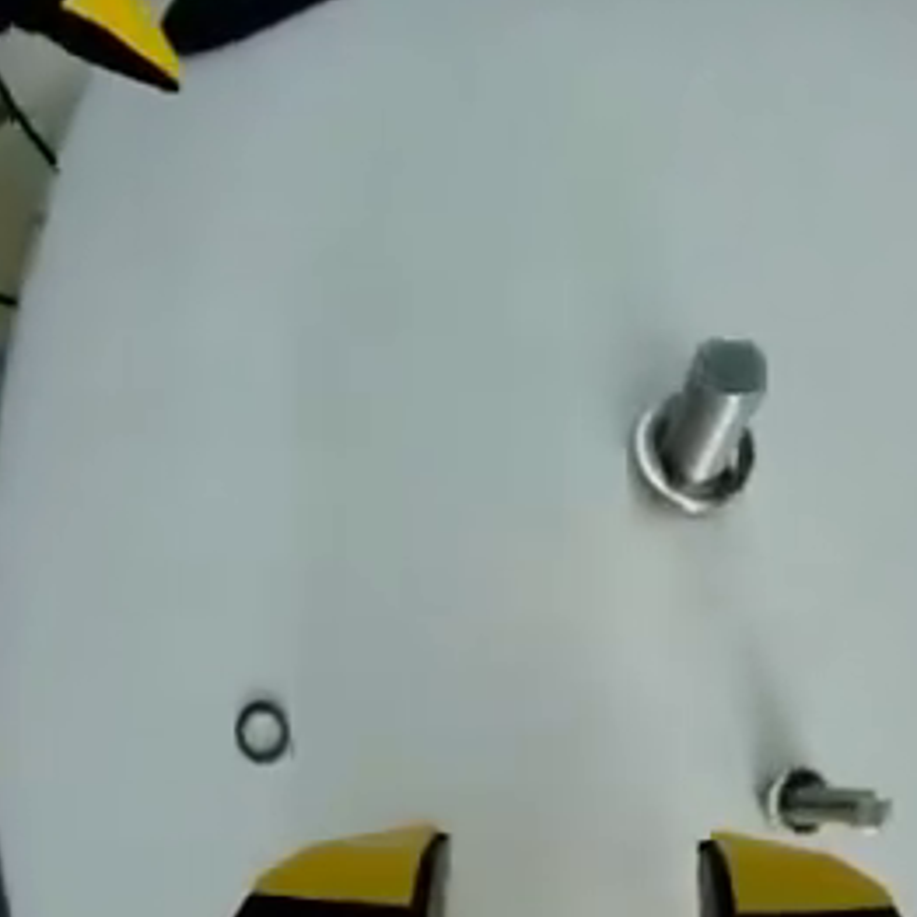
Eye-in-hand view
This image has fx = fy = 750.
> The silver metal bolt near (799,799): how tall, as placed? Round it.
2 in
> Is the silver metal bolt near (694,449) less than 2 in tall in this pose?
no
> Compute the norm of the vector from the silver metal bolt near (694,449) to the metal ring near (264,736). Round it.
6 in
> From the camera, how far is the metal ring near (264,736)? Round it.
8 in
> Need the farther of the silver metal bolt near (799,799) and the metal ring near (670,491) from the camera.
the metal ring
